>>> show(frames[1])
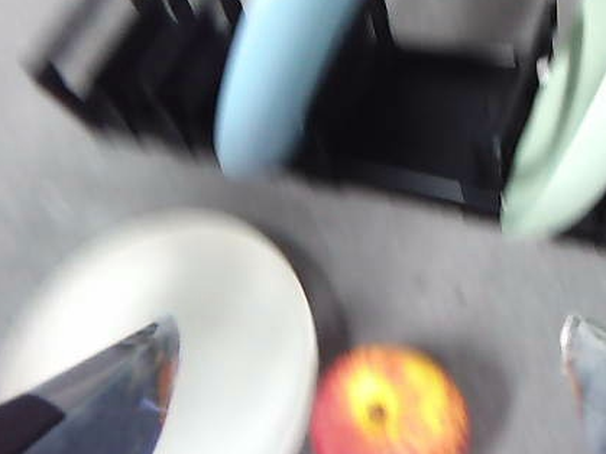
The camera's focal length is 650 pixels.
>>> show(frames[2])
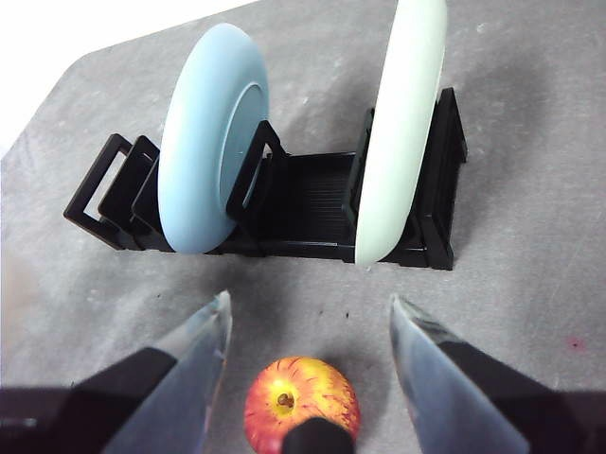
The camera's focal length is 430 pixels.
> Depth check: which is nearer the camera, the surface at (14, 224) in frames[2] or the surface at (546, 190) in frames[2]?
the surface at (546, 190) in frames[2]
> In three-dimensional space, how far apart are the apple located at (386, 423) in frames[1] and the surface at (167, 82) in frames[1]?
approx 0.26 metres
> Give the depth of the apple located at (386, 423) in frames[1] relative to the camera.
The camera is 0.28 metres from the apple located at (386, 423) in frames[1].
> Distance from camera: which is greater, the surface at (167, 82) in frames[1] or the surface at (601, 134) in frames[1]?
the surface at (167, 82) in frames[1]
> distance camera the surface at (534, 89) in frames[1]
I'd say 0.35 metres.
